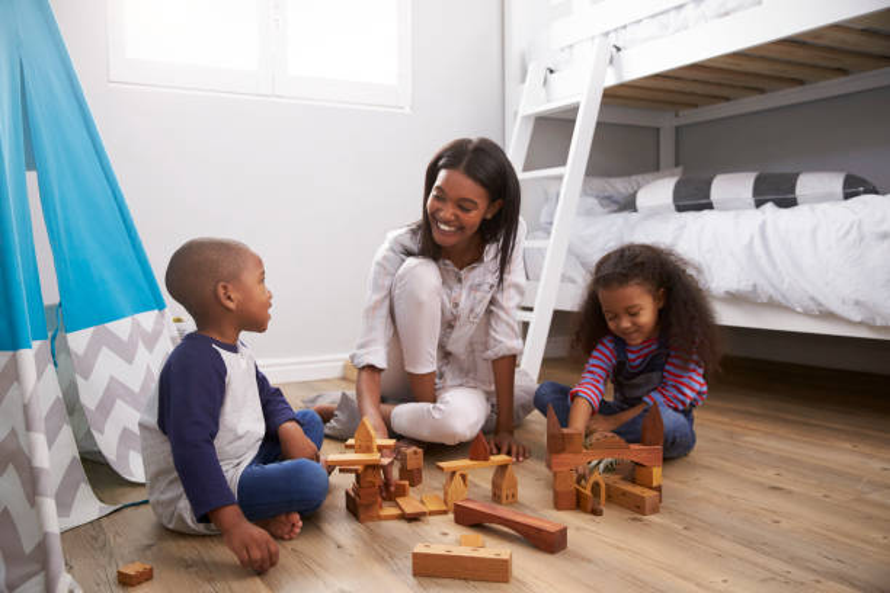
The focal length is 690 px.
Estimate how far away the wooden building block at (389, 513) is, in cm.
111.5
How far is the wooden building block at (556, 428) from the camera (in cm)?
110.9
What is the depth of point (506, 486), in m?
1.19
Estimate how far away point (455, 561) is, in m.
0.90
